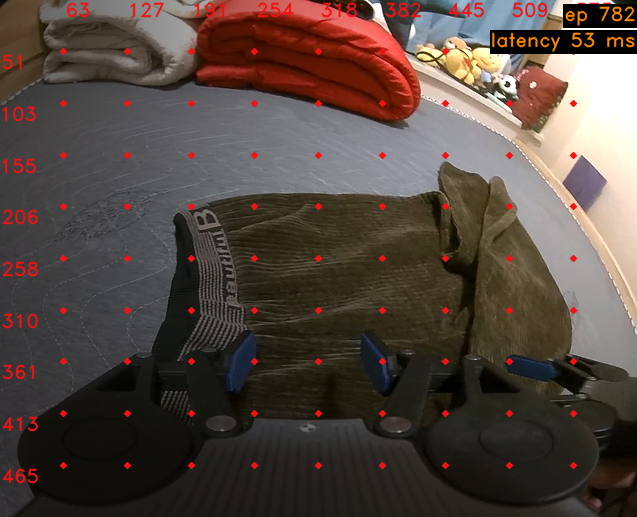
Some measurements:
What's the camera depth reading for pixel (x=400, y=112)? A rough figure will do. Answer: I'd estimate 71 cm.
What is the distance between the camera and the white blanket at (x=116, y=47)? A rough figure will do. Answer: Somewhere near 49 cm.
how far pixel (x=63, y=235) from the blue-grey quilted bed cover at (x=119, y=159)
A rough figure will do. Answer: Straight line: 17 cm.
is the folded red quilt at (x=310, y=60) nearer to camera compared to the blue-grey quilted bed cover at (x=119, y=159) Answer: No
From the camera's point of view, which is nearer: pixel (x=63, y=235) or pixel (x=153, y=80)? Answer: Pretty sure it's pixel (x=63, y=235).
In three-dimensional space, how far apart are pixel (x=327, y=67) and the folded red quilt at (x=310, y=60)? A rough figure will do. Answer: Looks like 5 cm.
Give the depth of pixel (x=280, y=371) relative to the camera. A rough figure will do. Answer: The camera is 23 cm from pixel (x=280, y=371).
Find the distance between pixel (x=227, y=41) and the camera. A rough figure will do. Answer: Around 56 cm.
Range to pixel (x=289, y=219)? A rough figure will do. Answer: I'd say 34 cm.
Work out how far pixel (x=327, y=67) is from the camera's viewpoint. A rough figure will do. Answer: Looks like 63 cm.
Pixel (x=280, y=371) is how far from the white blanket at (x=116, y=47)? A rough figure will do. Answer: roughly 87 cm
